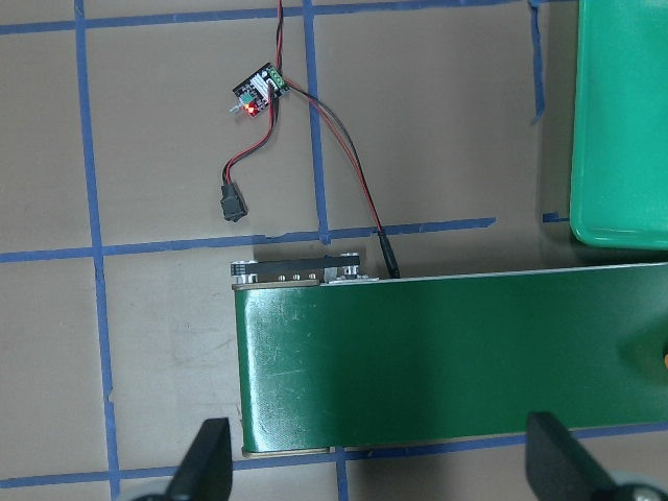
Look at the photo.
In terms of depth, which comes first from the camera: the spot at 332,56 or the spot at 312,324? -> spot at 312,324
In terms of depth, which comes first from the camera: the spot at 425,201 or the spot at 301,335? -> spot at 301,335
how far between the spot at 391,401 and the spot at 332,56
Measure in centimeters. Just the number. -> 35.9
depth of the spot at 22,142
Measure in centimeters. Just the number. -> 50.8
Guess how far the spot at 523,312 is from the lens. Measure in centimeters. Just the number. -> 45.2
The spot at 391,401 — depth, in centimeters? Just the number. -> 44.7
